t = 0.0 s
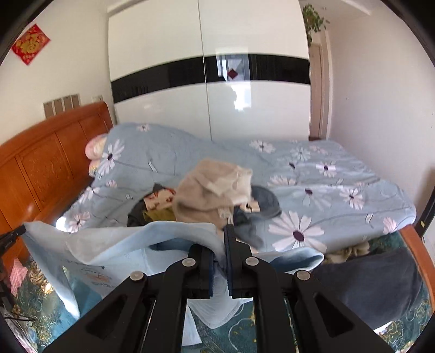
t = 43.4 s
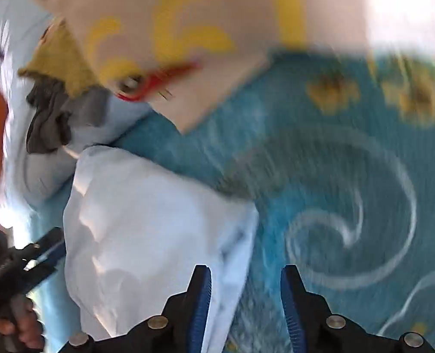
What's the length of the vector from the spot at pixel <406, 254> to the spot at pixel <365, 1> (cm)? 14.0 centimeters
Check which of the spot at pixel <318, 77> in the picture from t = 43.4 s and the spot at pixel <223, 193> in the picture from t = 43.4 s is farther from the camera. The spot at pixel <223, 193> in the picture from t = 43.4 s
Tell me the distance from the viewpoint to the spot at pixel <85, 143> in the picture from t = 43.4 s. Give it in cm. 28.0 centimeters
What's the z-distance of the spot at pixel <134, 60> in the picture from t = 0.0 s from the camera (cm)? 119.7 centimeters
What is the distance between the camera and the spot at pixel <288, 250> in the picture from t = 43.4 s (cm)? 14.3 centimeters
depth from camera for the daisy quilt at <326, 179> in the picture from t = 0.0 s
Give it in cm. 78.6 centimeters
